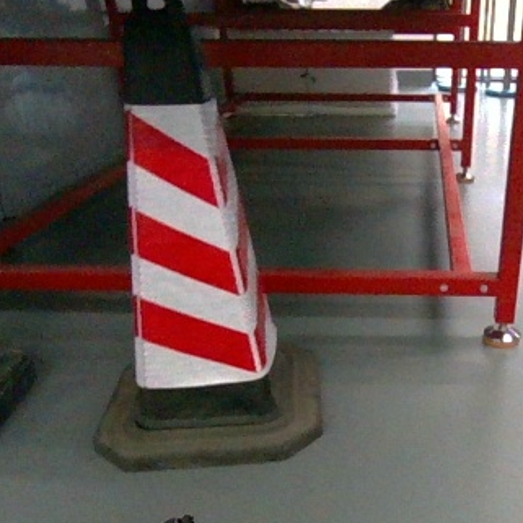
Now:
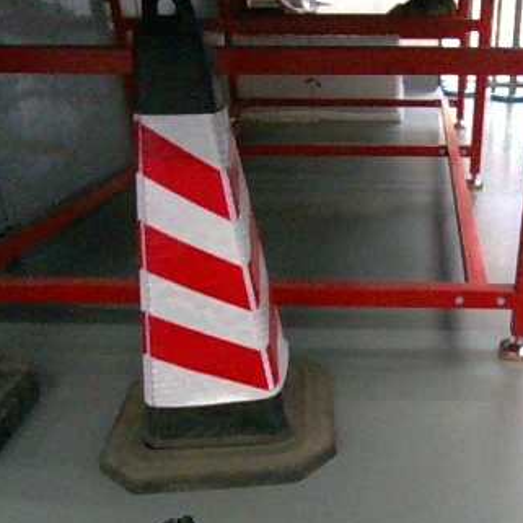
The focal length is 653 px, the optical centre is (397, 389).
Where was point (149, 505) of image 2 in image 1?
[140, 483]
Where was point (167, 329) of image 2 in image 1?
[157, 313]
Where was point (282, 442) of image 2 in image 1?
[270, 422]
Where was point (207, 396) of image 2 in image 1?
[197, 378]
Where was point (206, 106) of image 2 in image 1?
[193, 97]
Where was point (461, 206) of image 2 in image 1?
[450, 198]
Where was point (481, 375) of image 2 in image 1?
[465, 361]
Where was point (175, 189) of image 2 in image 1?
[165, 177]
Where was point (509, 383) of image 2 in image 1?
[493, 369]
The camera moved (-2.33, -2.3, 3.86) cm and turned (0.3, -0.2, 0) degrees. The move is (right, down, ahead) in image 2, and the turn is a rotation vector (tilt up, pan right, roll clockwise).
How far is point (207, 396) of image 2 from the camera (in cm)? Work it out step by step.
In image 1: (197, 378)
Lens distortion: small
Corrected for the turn = (197, 378) rotated by (-0.3, 0.2, 0) degrees = (200, 381)
Disparity in y = 381 - 396 = -15 px
Pixels from centre = 381 - 389 = -8 px
Depth = (focal length * move down - pixels from centre * move ahead) / disparity = (653 * (-2.3) - (-8) * 3.86) / (-15) = (-1501.9 - (-30.88)) / (-15) = -1471.02 / (-15) = 98.1 cm
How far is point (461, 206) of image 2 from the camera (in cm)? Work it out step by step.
In image 1: (450, 198)
Lens distortion: small
Corrected for the turn = (450, 198) rotated by (-0.3, 0.2, 0) degrees = (452, 202)
Disparity in x = 452 - 461 = -9 px, too small to triangulate
Depth: about 177.5 cm
